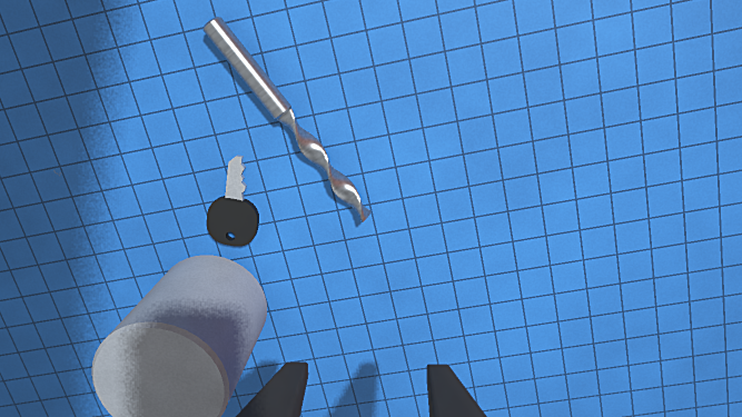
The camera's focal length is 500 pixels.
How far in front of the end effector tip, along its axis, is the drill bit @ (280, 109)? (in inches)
2.1 in
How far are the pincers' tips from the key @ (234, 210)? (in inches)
3.4 in
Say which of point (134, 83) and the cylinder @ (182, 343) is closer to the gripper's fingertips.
the cylinder @ (182, 343)
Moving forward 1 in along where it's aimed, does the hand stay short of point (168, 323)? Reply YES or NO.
NO
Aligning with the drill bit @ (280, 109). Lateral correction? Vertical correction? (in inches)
1.4 in left, 2.8 in up
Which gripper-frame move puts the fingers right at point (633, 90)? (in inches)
3.9 in right, 3.1 in up, 2.3 in forward
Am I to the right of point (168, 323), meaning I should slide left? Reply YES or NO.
YES
